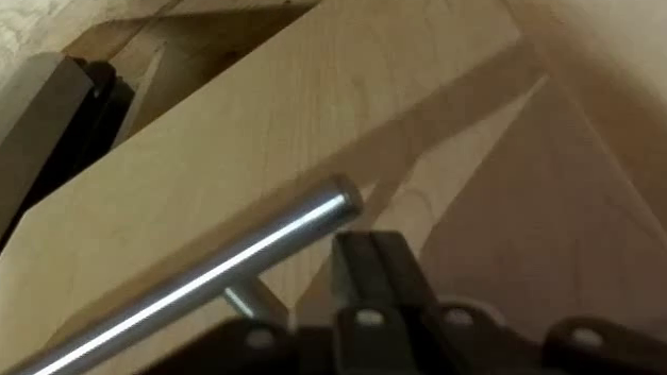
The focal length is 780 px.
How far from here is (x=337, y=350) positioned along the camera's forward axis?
0.118 metres

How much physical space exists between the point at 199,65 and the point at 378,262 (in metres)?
0.719

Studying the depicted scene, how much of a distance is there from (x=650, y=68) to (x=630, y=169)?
0.084m

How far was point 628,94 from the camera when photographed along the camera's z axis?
447mm

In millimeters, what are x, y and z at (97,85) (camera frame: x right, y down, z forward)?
(-245, -106, 785)

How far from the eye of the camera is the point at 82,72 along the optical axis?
75.9 centimetres

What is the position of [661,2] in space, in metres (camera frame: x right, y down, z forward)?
(0.192, -0.110, 0.500)

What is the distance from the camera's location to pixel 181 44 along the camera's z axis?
83.0cm

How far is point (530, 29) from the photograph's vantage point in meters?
0.572

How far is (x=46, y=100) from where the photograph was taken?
678mm

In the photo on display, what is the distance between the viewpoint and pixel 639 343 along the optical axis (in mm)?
127

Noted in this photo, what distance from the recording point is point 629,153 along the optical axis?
410 mm

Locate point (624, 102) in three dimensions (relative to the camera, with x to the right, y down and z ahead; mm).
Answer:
(153, -45, 443)

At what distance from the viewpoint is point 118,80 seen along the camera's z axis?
2.727 ft
